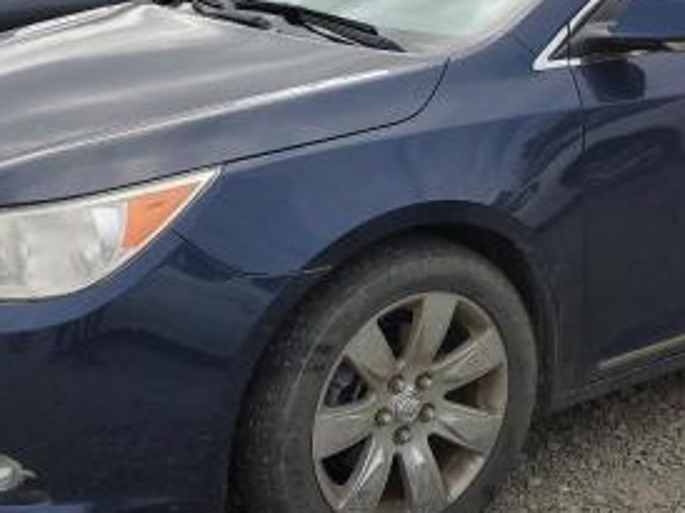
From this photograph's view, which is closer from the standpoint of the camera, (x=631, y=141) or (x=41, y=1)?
(x=631, y=141)

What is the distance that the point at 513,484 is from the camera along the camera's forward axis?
3311mm

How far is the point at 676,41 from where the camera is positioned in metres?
2.93

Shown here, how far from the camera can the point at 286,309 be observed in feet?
8.59

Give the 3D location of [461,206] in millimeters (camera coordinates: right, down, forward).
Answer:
(252, -106, 2793)

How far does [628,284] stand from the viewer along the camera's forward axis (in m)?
3.13

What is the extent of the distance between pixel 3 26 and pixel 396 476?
4586mm

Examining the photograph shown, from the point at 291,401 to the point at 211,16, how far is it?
4.41ft

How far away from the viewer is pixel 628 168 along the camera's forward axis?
3.05 metres

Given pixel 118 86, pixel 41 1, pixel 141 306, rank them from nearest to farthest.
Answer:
pixel 141 306 < pixel 118 86 < pixel 41 1

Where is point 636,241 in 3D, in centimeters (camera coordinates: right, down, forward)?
(70, -4, 310)

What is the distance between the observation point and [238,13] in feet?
11.7

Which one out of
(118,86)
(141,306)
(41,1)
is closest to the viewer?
(141,306)

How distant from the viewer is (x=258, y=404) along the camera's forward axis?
8.78 ft

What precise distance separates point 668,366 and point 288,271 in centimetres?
121

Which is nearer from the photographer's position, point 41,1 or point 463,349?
point 463,349

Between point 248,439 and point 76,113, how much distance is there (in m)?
0.76

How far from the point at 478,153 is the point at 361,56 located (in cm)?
38

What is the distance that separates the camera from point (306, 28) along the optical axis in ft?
10.9

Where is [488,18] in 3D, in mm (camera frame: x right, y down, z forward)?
(346, -562, 3099)

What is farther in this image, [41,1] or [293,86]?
[41,1]

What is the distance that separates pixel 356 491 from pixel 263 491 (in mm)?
218

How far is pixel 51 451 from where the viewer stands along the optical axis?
255cm
